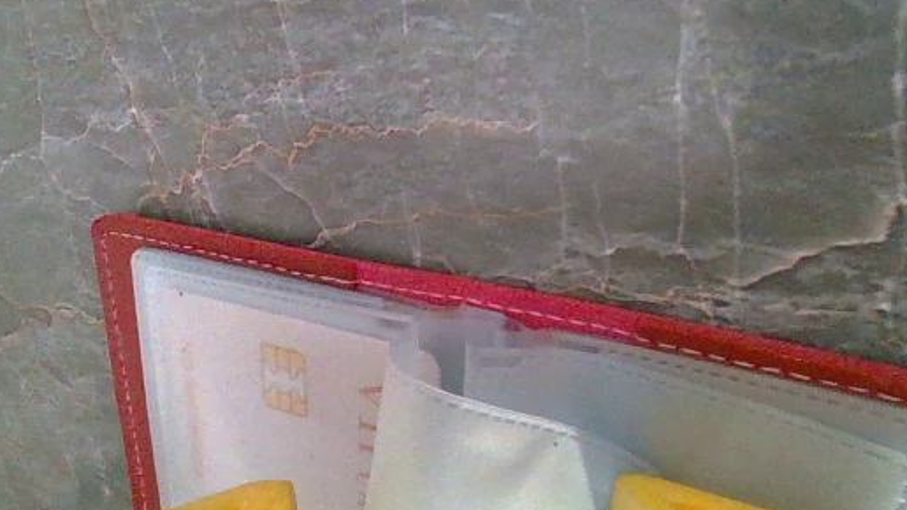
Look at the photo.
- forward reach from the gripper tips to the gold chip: 2.7 cm.
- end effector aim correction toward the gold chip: Left by 2.8 cm, up by 0.1 cm.
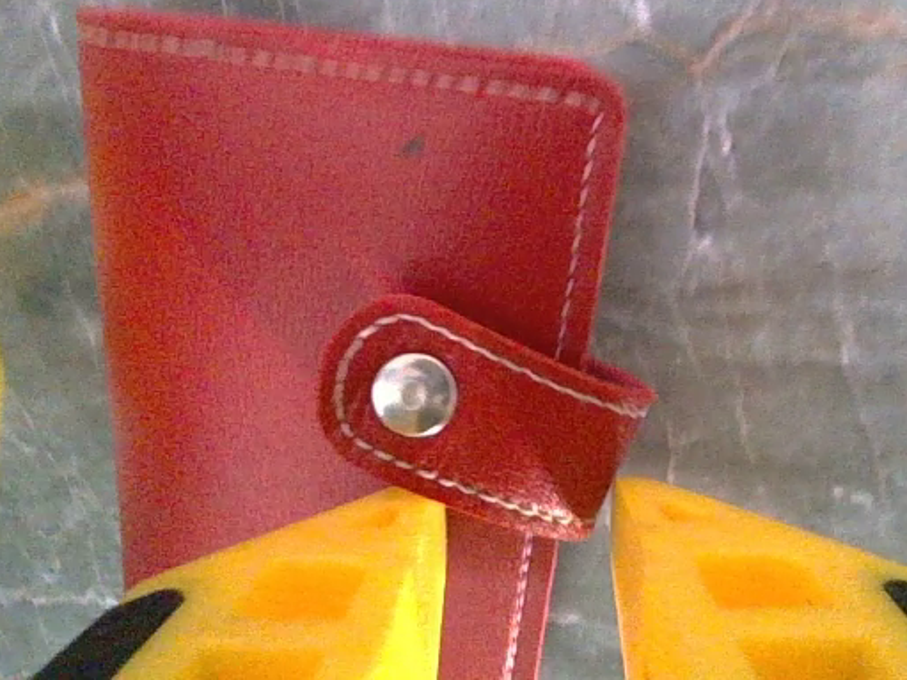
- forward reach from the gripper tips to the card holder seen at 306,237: 1.4 cm.
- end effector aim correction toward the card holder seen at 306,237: Left by 2.9 cm, up by 3.4 cm.
